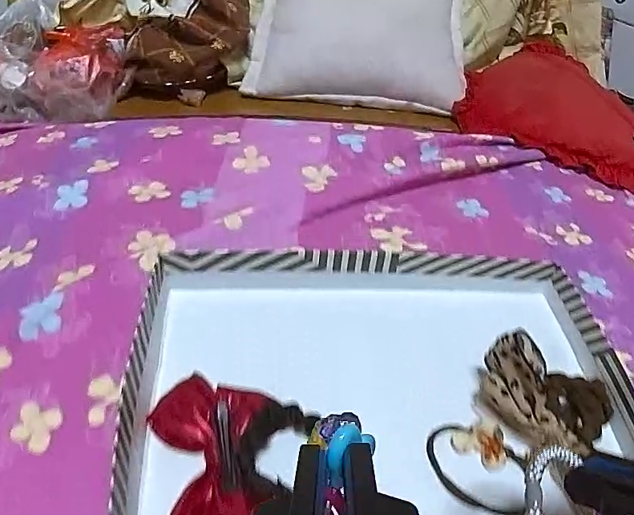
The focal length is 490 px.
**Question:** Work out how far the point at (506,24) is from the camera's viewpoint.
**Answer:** ~90.0 cm

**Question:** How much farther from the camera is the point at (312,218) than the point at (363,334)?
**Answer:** ~10.6 cm

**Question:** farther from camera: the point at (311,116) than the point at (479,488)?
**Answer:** yes

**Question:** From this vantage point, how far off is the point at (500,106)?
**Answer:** ~76.0 cm

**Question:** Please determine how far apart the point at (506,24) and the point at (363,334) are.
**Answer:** ~85.9 cm

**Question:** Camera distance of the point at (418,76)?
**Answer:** ~82.6 cm

